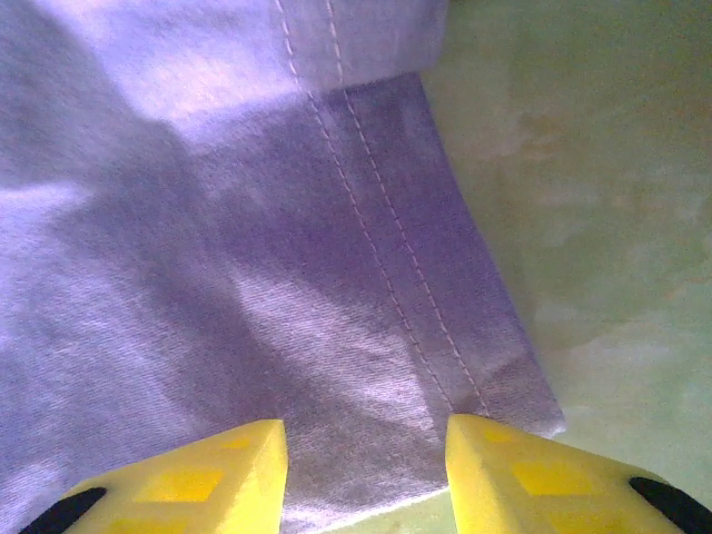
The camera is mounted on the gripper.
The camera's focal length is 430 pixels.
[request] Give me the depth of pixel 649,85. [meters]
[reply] 0.087
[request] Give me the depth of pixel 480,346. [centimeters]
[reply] 9.7
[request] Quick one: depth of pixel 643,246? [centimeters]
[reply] 9.4
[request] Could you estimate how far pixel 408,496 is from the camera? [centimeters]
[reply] 10.3
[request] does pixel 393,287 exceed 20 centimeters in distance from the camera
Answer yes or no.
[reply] no
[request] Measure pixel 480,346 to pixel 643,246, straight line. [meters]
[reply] 0.042
